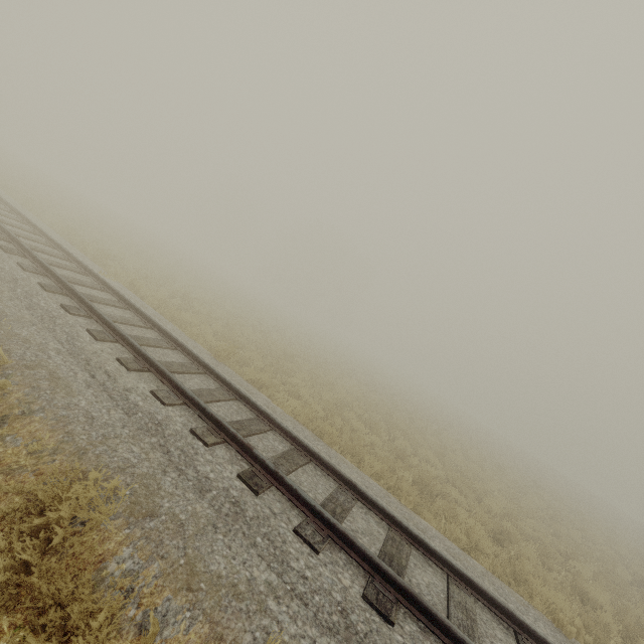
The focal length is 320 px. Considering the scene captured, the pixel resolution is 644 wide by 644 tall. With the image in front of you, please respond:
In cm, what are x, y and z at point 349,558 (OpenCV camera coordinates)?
(37, 318, 432)

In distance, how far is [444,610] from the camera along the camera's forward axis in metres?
4.40

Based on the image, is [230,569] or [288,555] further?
[288,555]

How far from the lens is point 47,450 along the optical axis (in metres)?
3.73

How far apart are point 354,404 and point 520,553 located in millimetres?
7309

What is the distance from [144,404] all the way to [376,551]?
423cm

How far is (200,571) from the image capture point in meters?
3.21

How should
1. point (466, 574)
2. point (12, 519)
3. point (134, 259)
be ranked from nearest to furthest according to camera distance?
point (12, 519)
point (466, 574)
point (134, 259)

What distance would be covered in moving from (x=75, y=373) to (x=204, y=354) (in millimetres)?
4281

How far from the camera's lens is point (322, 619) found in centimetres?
343

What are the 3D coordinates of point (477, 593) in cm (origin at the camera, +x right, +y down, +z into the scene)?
(243, 425, 504)

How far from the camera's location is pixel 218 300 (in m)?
22.3

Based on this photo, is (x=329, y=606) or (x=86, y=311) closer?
(x=329, y=606)

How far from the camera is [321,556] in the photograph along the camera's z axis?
407 centimetres

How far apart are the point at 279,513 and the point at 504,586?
208 inches

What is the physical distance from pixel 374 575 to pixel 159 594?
2626 mm

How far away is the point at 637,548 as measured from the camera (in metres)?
18.5

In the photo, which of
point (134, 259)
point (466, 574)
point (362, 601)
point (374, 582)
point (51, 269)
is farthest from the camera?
point (134, 259)

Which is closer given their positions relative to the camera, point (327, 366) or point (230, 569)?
point (230, 569)

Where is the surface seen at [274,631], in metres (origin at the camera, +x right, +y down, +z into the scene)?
(-0.45, 2.93, 3.05)

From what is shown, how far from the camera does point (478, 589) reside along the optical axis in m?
5.05

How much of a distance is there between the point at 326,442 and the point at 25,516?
613 centimetres
